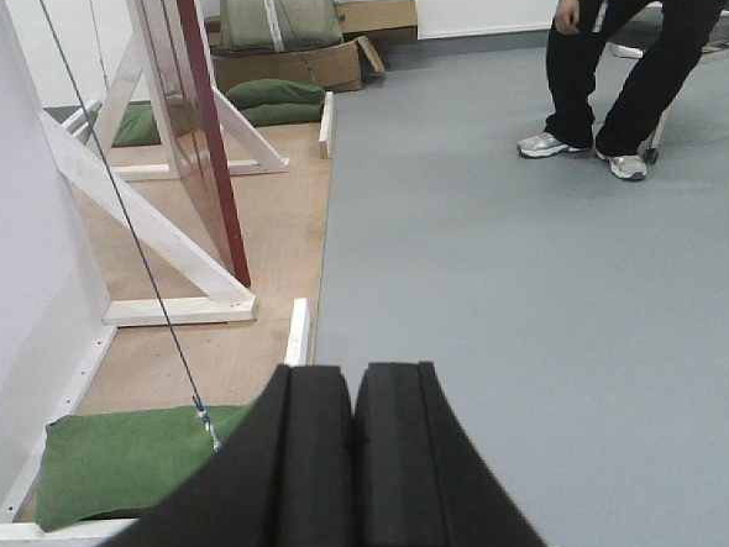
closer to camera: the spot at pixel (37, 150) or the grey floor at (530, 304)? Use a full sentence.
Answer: Between the spot at pixel (37, 150) and the grey floor at (530, 304), the lens is nearest to the spot at pixel (37, 150).
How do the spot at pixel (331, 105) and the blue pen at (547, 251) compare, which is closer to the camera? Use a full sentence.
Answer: I can't tell, because I don't see any blue pen.
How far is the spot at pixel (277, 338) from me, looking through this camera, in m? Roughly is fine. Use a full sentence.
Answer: From where the picture was taken, the spot at pixel (277, 338) is about 1.6 m away.
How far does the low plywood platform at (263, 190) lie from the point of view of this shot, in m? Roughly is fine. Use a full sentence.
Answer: From the viewpoint of this photo, the low plywood platform at (263, 190) is 2.3 m away.
